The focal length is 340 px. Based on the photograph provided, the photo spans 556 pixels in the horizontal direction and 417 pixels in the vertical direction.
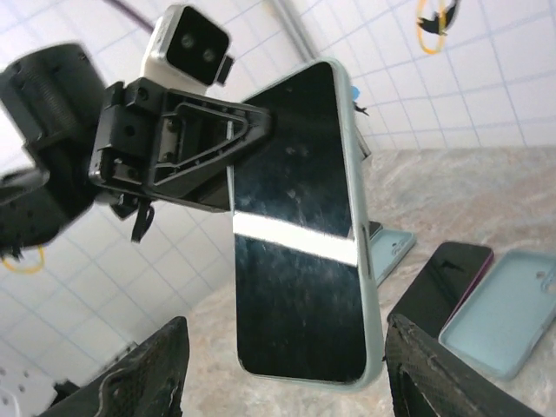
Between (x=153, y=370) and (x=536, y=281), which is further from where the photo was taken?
(x=536, y=281)

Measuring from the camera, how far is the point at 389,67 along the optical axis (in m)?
0.68

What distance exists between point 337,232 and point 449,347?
286 millimetres

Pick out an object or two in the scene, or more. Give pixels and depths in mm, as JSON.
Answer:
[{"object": "light blue empty case", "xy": [512, 308], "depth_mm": 344}]

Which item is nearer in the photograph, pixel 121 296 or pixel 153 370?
pixel 153 370

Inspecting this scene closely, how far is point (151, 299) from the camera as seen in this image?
76.0cm

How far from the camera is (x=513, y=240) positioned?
1.351 feet

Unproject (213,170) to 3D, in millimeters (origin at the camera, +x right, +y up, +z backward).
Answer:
(-39, 22, -194)

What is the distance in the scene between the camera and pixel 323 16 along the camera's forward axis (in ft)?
2.39

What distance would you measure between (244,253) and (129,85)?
0.13 metres

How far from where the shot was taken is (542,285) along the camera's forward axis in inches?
13.64

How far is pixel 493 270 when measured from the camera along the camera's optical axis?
38.6 centimetres

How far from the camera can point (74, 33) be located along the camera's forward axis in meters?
0.64

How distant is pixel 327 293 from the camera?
0.14 m

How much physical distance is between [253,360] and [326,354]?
4.1 cm

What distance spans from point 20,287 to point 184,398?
406 mm

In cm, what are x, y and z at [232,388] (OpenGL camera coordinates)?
(-6.9, -25.2, -47.4)

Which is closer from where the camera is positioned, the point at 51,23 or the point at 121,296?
the point at 51,23
